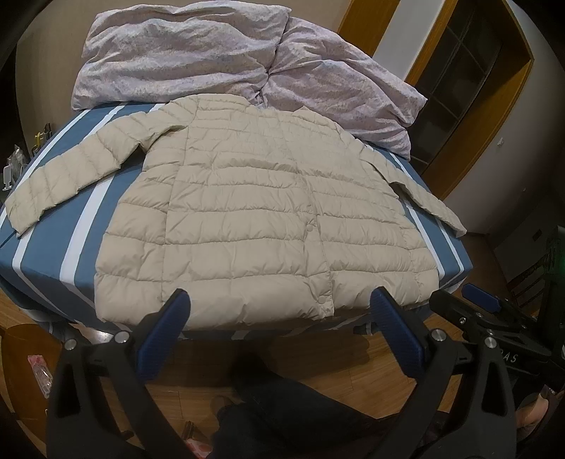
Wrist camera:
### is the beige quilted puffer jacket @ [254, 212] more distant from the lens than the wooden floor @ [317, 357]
no

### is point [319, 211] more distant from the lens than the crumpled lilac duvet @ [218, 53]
no

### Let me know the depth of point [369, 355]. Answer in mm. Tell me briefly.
The distance between the lens and point [369, 355] is 957 mm.

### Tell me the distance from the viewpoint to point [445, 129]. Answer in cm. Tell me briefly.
Measured from the camera, point [445, 129] is 119.3 cm away.

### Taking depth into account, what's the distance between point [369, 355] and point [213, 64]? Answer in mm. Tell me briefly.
Straight-line distance, point [369, 355] to point [213, 64]: 1403 mm.

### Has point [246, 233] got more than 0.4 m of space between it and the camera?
no

